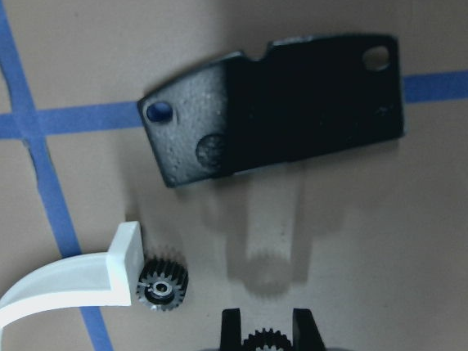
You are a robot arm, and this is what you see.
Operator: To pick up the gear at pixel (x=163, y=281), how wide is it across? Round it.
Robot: 0.02 meters.
